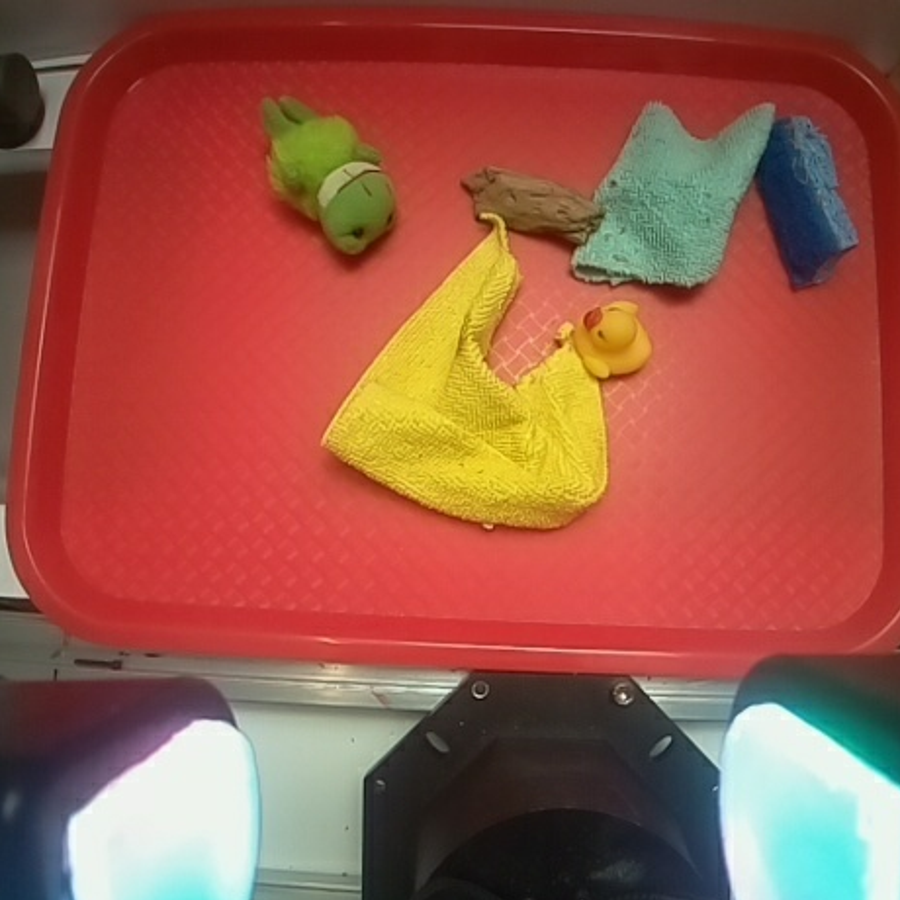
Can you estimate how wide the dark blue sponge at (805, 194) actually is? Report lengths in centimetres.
3.2 centimetres
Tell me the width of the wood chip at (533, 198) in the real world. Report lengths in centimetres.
2.7 centimetres
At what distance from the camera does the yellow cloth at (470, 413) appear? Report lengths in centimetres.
29.1 centimetres
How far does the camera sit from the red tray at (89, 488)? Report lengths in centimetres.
30.1 centimetres
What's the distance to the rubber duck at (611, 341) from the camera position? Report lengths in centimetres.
29.1 centimetres
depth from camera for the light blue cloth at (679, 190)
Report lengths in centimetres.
29.9 centimetres
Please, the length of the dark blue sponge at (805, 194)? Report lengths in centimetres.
8.0 centimetres
